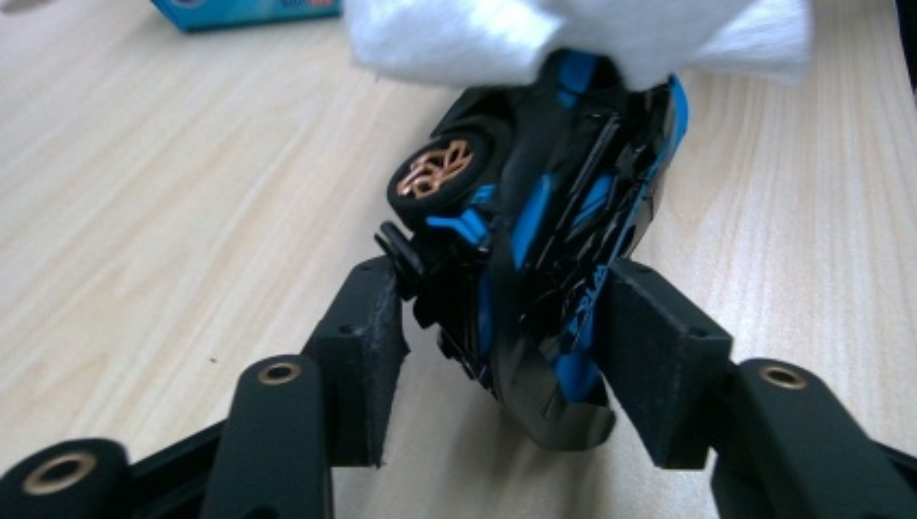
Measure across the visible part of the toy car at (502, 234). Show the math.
Actual size ≈ 4.2 cm
Endpoints: (394, 208), (610, 261)
Size in the image = √((610 − 394)² + (261 − 208)²) = 222 px
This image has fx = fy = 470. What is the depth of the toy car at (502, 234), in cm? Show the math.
Depth = focal length × actual size / size in the image = 470 × 4.2 / 222 = 8.9 cm
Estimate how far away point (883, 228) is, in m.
0.139
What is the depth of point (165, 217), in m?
0.186
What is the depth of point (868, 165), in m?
0.152
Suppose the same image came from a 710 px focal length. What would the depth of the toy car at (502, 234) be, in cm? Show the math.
Depth = focal length × actual size / size in the image = 710 × 4.2 / 222 = 13.4 cm
